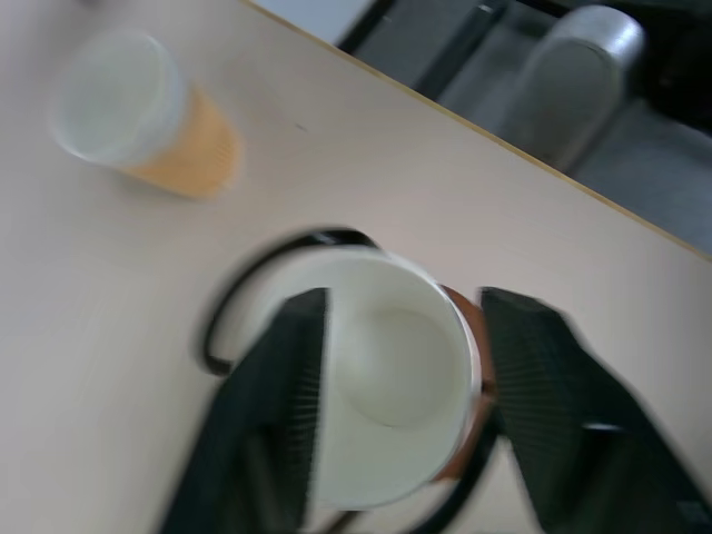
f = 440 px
### what is distance between the spot at (296, 36) and the spot at (630, 229)
Report lengths in cm. No need to be exact.
24 cm.

### Does the camera see the spot at (630, 229) at a greater distance than the spot at (251, 177)? True or false?
False.

### How far does the camera sit from the spot at (296, 36) in cm? No need to be exact.
29 cm.

### How far back from the lens is the spot at (275, 115) in cm? No need to be exact.
28 cm.

### depth of the spot at (626, 47)
Report lengths in cm. No need to be exact.
33 cm.

### From where this photo was taken, how far away is the spot at (147, 61) in cm? No need to be exact.
21 cm.

### What's the distance from my viewpoint to the spot at (471, 125) in cm? No need to be exact.
25 cm.

